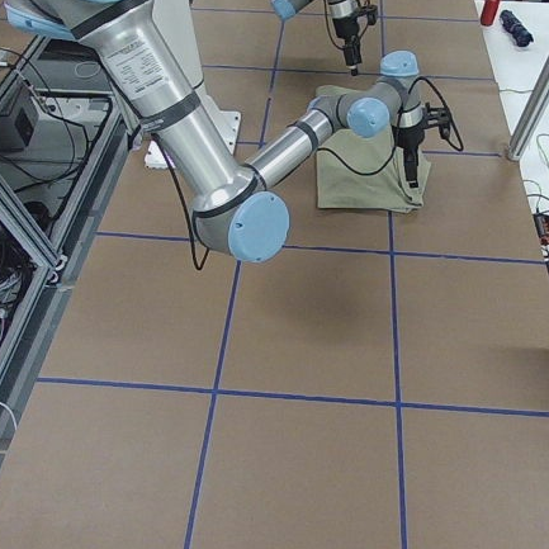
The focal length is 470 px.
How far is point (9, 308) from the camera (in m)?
1.954
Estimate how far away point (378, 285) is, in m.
1.182
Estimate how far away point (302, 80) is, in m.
1.688
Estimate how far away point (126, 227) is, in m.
1.283
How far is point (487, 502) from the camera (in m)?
0.898
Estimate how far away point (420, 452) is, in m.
0.953
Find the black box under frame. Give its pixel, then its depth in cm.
(13, 131), 244.9 cm
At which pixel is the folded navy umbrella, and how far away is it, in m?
(515, 27), 2.028 m
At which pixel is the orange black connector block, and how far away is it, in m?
(545, 222), 1.381 m
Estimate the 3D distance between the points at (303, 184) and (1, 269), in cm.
145.5
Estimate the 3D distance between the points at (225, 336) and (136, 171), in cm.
62.7
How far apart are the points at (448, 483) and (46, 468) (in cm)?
79.7
